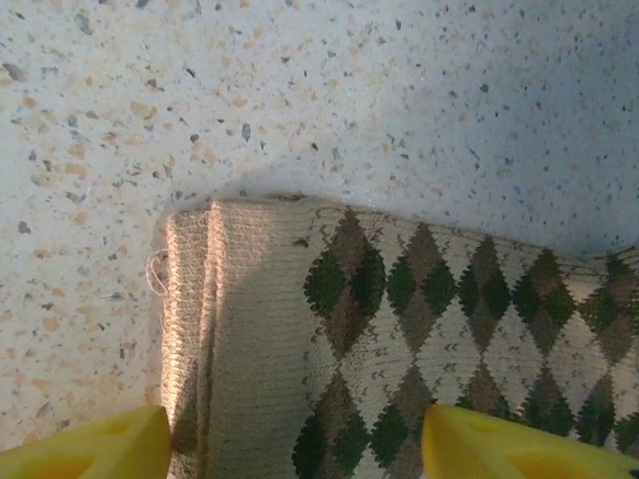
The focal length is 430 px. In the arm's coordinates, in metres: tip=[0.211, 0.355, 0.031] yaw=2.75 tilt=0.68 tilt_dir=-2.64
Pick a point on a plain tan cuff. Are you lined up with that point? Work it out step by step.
Plain tan cuff: at (251, 364)
Where the gripper would land if lowered straight down: (284, 420)
Offset right in the image ≈ -0.009 m
Offset up in the image ≈ 0.014 m
Image right, in the arm's axes = (cos(yaw), sin(yaw)) = (cos(2.75), sin(2.75)) = (-0.924, 0.382)
Image up, in the arm's axes = (-sin(yaw), cos(yaw)) = (-0.382, -0.924)
Move = offset right × image right + offset up × image up = -0.009 × (-0.924, 0.382) + 0.014 × (-0.382, -0.924) = (0.003, -0.016) m
Goal = tip + move = (0.211, 0.355) + (0.003, -0.016) = (0.214, 0.339) m
Length of the move = √(0.003² + (-0.016)²) = 0.016 m
Lined up (within 0.02 m)? 0.016 < 0.02, so yes
